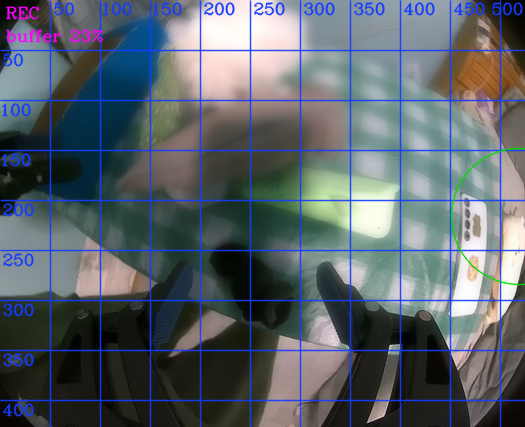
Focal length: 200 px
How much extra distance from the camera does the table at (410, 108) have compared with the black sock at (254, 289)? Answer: 42 mm
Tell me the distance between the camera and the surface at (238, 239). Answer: 197 mm
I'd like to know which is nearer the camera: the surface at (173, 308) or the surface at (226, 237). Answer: the surface at (173, 308)
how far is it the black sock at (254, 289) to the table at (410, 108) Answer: 302 mm
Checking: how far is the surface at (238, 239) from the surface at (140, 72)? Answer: 290 mm
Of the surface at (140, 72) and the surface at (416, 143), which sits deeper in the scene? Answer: the surface at (140, 72)
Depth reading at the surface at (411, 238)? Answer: 168 mm
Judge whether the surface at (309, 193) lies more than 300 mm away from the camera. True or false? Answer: false
